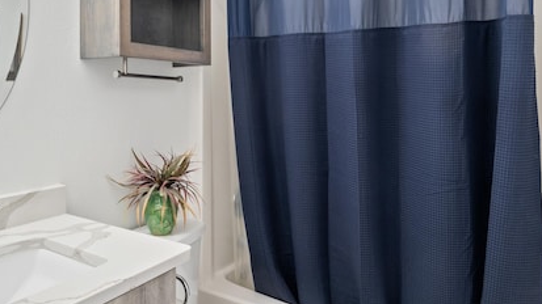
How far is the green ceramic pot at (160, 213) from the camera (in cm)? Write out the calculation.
Endpoints: (160, 191), (160, 236)
Real span ≈ 15.6 cm
Span in pixels = 236 − 191 = 45 px
Focal length ≈ 420 px
Distance from the camera = focal length × real span / span in pixels = 420 × 15.6 / 45 = 145.6 cm
